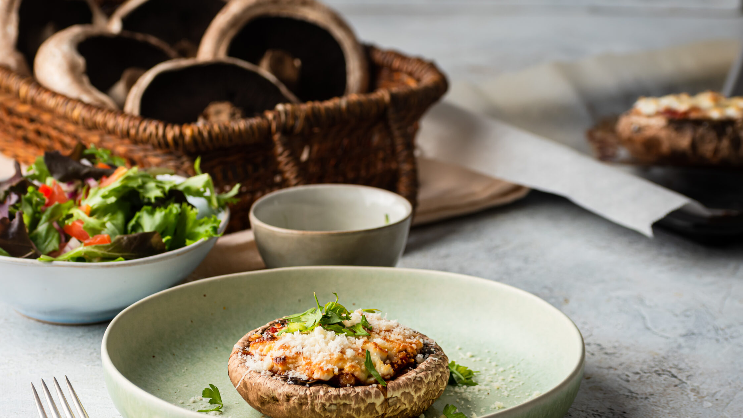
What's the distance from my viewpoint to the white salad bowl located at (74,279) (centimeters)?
62 cm
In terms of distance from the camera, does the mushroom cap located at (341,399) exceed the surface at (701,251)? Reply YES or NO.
NO
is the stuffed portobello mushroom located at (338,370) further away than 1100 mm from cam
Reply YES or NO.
NO
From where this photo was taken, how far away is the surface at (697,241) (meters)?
0.84 m
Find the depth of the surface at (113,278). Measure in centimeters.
63 cm
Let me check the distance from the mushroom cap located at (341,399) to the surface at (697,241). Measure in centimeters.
44 cm
